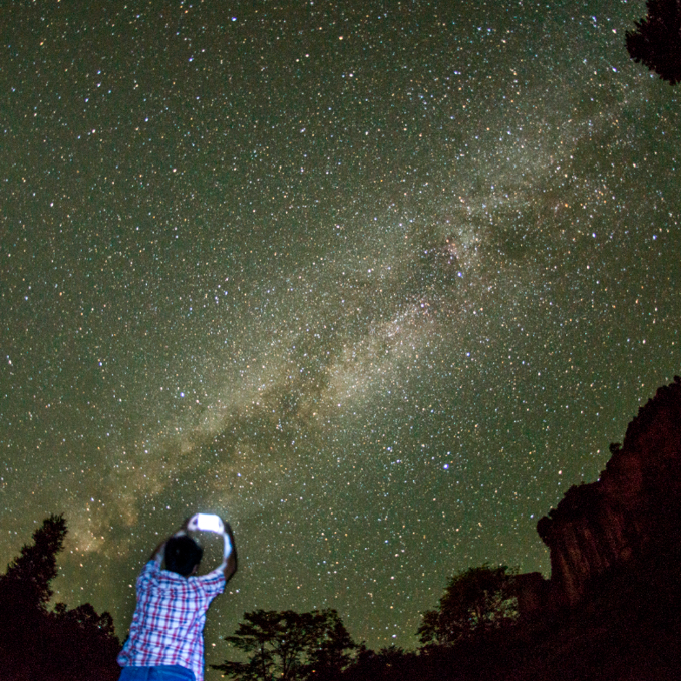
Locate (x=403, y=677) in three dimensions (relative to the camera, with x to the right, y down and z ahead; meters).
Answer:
(2.90, 15.56, 23.73)

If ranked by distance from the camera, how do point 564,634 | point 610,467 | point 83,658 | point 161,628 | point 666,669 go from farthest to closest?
point 610,467 > point 83,658 > point 564,634 > point 666,669 > point 161,628

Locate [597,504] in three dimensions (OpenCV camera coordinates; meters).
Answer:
(16.06, 10.30, 32.12)

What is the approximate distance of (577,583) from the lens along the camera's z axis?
31.7m

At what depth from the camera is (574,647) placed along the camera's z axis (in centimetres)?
1588

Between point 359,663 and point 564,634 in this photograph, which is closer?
point 564,634

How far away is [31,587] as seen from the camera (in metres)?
31.9

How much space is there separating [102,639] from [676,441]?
35.6m

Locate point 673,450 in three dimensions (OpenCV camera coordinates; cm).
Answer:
(1778, 586, 2738)

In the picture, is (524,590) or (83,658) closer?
(83,658)

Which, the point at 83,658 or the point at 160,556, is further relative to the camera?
the point at 83,658

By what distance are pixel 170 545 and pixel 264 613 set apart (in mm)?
33242

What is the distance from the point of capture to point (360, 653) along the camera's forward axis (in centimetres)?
3009

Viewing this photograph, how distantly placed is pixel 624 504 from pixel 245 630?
2418cm

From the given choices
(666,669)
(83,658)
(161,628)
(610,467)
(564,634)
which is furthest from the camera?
(610,467)

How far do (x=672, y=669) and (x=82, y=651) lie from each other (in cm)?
2925

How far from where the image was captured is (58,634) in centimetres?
2849

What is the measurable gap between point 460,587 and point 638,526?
1344cm

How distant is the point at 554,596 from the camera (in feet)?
108

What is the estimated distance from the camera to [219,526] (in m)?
3.25

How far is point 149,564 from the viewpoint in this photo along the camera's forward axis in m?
3.17

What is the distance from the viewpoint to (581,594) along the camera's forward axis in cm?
3029

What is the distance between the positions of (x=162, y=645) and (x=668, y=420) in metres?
31.6
